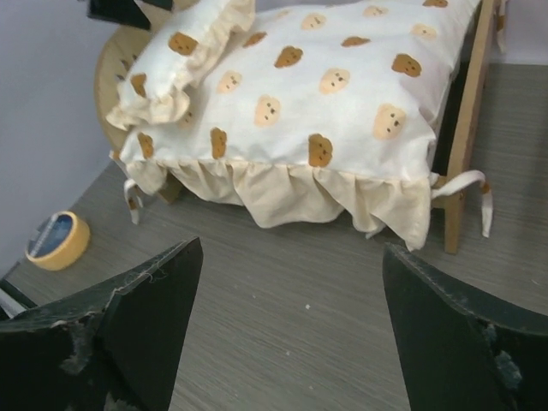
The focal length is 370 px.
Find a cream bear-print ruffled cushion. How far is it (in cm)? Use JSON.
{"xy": [178, 59], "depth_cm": 46.4}
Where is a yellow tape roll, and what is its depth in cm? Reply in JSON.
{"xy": [59, 240], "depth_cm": 65.6}
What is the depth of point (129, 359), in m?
0.09
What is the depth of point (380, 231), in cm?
51.2
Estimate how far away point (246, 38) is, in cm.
52.1
